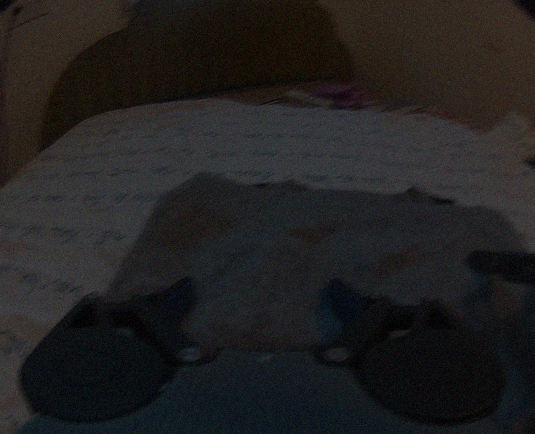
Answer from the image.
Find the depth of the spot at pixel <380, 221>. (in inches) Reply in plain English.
The camera sees the spot at pixel <380, 221> at a depth of 8.2 inches.
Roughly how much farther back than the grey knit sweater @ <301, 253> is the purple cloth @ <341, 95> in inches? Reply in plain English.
Seen from the camera, the purple cloth @ <341, 95> lies further off than the grey knit sweater @ <301, 253> by about 25.6 inches.
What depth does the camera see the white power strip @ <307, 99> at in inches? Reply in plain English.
The z-distance from the camera to the white power strip @ <307, 99> is 30.8 inches.
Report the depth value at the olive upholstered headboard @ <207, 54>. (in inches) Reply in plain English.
The olive upholstered headboard @ <207, 54> sits 32.7 inches from the camera.
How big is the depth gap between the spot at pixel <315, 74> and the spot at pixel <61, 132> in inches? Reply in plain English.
Compared with the spot at pixel <61, 132>, the spot at pixel <315, 74> is farther from the lens by 31.9 inches.
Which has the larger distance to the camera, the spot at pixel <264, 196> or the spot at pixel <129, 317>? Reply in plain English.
Ranking the spot at pixel <264, 196> and the spot at pixel <129, 317> by depth, the farther comes out as the spot at pixel <264, 196>.
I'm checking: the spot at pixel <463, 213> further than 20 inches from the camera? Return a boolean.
False
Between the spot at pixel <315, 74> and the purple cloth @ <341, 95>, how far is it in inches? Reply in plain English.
From the purple cloth @ <341, 95> to the spot at pixel <315, 74> it is 29.3 inches.
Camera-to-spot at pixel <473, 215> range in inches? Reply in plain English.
The estimated depth of the spot at pixel <473, 215> from the camera is 8.8 inches.
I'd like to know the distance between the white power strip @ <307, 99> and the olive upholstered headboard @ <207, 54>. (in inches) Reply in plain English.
The straight-line distance between the white power strip @ <307, 99> and the olive upholstered headboard @ <207, 54> is 18.5 inches.
